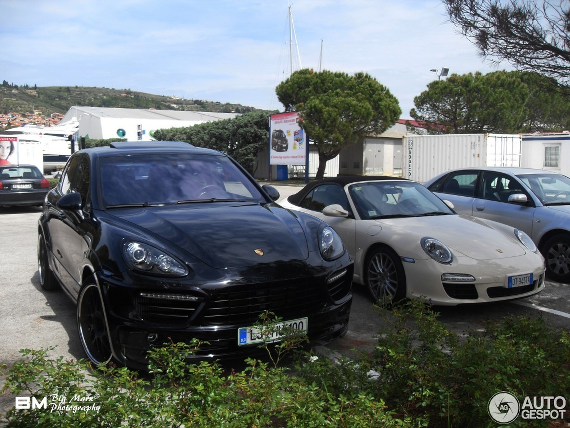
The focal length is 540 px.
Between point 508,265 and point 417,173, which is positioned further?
point 417,173

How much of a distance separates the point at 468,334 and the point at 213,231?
7.18 ft

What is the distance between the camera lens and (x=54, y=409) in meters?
2.46

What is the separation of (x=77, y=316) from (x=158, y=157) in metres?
1.74

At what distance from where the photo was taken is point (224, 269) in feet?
11.8

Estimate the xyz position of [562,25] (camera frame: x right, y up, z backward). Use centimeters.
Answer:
(287, 194, -557)

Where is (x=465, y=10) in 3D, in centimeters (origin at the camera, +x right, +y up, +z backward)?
(208, 235, -623)

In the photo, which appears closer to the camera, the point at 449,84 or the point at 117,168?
the point at 117,168

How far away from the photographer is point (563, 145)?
22.2 meters

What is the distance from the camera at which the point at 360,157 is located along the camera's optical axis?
130 ft

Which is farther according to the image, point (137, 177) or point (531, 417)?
point (137, 177)

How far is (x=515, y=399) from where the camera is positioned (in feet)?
9.23

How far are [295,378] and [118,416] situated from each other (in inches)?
38.1

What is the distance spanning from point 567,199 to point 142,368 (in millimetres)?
6655

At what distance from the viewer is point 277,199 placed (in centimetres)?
542

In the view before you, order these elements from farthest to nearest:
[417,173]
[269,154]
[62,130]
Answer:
1. [62,130]
2. [269,154]
3. [417,173]

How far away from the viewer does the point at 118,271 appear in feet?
12.0

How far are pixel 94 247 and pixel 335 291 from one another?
1835 millimetres

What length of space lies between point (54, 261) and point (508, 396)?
4.62 m

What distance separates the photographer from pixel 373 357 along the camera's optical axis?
3346mm

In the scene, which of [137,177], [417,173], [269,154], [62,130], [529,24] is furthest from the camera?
[62,130]

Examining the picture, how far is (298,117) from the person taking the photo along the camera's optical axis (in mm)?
32688

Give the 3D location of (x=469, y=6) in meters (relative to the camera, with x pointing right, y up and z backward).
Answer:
(2.12, 2.37, -6.18)
